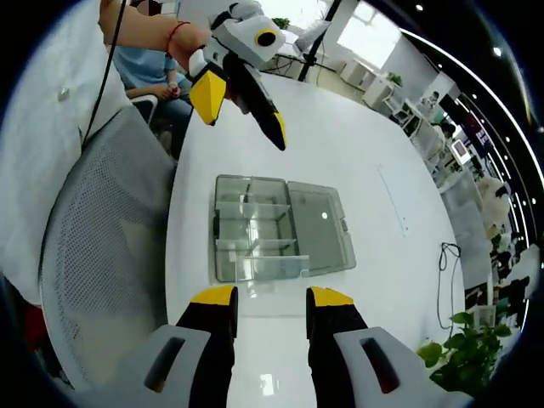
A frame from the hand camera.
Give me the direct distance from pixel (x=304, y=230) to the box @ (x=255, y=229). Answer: 3.2 inches
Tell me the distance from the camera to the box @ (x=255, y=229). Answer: 11.7 inches
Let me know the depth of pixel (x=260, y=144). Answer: 15.6 inches
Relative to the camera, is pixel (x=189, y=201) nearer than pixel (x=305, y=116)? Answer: yes
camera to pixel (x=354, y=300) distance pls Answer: 11.3 inches
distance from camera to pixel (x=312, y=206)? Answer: 12.8 inches
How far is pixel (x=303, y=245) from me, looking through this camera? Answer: 11.2 inches
